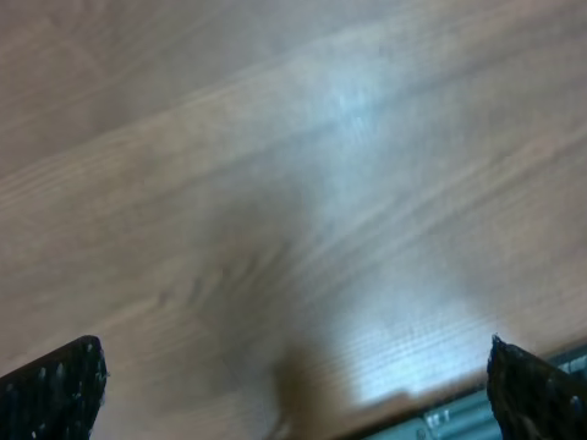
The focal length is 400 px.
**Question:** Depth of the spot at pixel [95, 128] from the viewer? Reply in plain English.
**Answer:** 15.1 in from the camera.

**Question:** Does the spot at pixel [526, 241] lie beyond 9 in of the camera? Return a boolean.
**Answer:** True

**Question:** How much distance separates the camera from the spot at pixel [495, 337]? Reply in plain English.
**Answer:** 15.2 in from the camera.

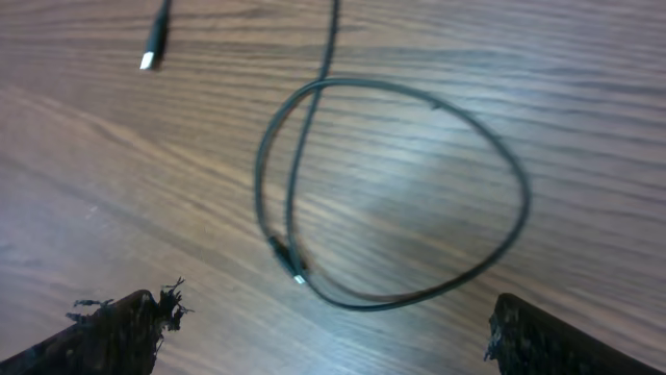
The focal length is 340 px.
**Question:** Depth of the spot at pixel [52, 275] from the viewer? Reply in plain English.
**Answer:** 13.5 in from the camera.

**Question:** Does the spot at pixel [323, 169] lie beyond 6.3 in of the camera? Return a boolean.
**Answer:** True

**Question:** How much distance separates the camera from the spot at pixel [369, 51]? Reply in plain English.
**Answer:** 8.9 in from the camera.

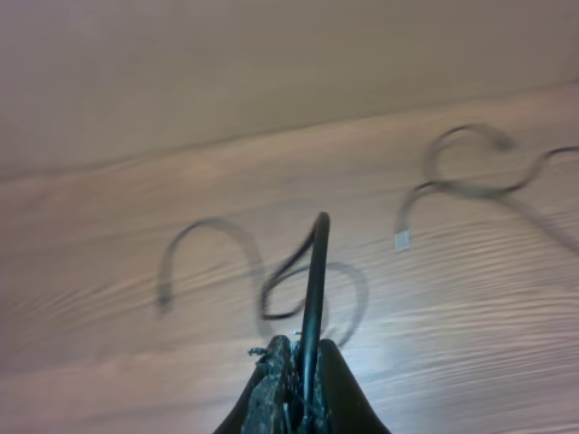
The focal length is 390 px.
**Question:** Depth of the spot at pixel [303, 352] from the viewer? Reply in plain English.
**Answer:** 3.3 in from the camera.

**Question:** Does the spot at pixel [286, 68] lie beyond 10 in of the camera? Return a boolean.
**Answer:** True

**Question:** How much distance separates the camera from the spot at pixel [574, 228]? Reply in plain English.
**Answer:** 22.2 in from the camera.

